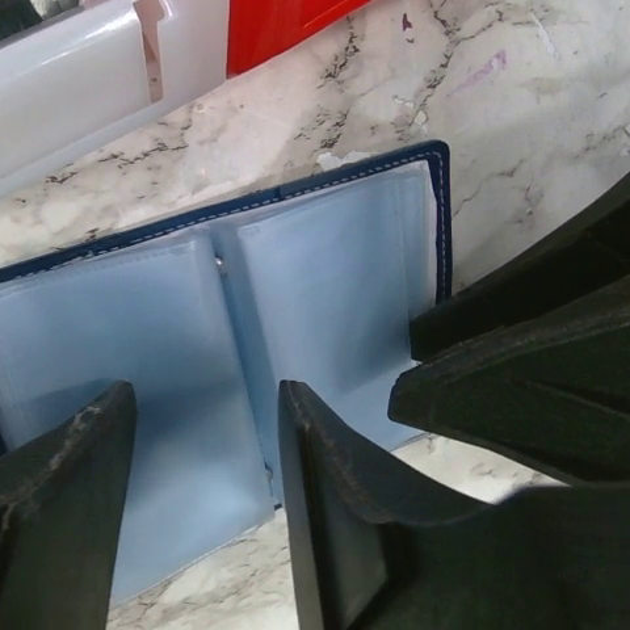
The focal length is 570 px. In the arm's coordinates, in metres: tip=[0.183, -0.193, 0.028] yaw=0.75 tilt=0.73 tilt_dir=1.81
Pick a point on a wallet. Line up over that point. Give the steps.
Wallet: at (260, 292)
Going straight down, the gripper lands at: (193, 379)
Error right in the image: about 0.020 m
Error up in the image: about 0.024 m
Image right, in the arm's axes = (cos(yaw), sin(yaw)) = (cos(0.75), sin(0.75)) = (0.732, 0.682)
Image up, in the arm's axes = (-sin(yaw), cos(yaw)) = (-0.682, 0.732)
Move = error right * image right + error up * image up = 0.020 * (0.732, 0.682) + 0.024 * (-0.682, 0.732) = (-0.002, 0.031) m
Goal = tip + move = (0.183, -0.193) + (-0.002, 0.031) = (0.181, -0.162) m
Distance to move = sqrt((-0.002)^2 + 0.031^2) = 0.031 m
Lined up already (within 0.02 m)? 0.031 >= 0.02, so no
